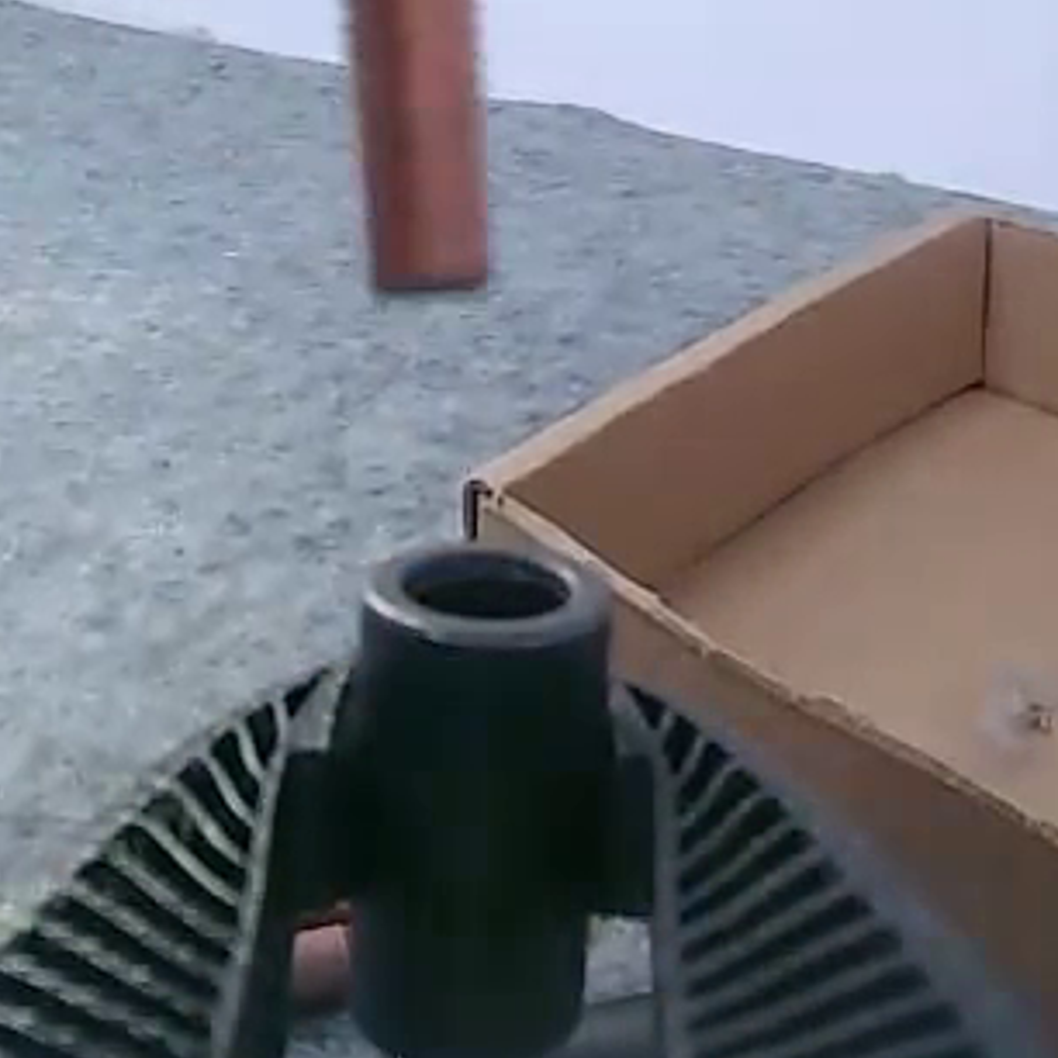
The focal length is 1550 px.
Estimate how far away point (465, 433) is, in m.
0.33
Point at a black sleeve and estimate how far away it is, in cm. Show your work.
Pixel: (471, 807)
Endpoints: (333, 803), (613, 803)
Size in the image = 613 − 333 = 280 px
Actual size ≈ 2.0 cm
Distance = focal length × actual size / size in the image = 1550 × 2.0 / 280 = 11.1 cm
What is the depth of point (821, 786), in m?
0.20
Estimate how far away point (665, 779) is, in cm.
10.7
